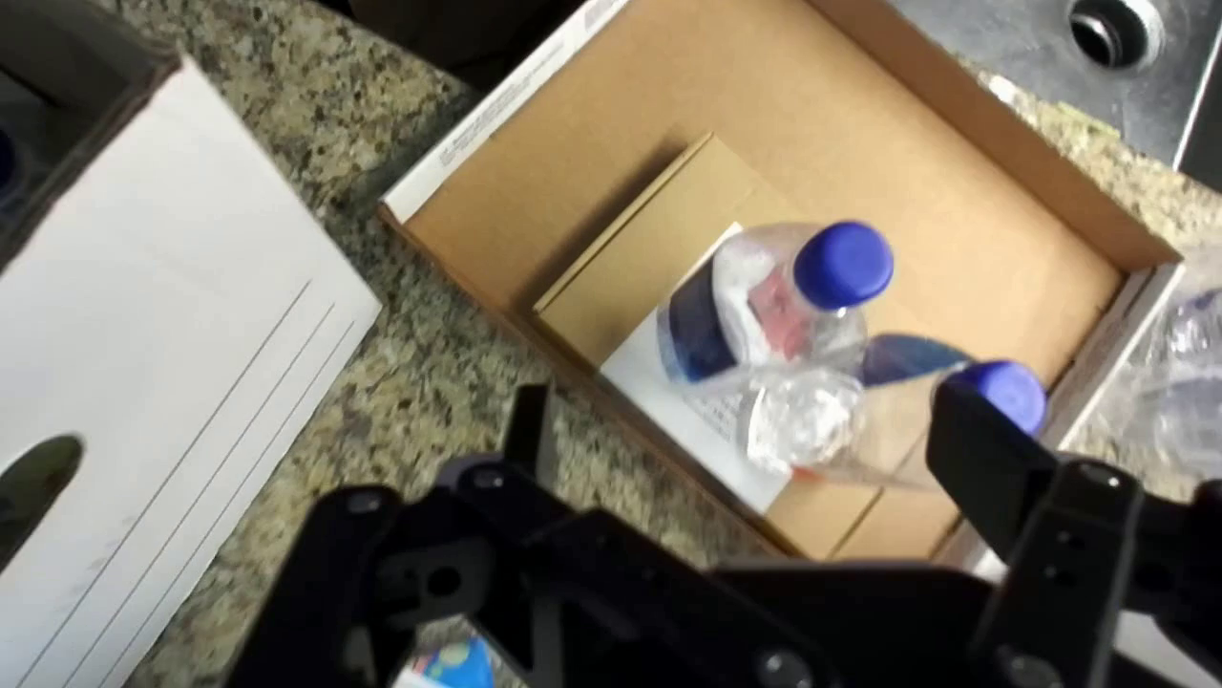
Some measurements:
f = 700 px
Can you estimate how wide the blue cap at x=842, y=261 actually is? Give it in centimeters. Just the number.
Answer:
3.3
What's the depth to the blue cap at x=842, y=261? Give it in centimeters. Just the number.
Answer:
24.1
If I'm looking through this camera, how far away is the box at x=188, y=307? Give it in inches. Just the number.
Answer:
9.1
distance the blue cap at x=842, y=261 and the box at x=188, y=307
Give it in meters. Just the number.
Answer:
0.219
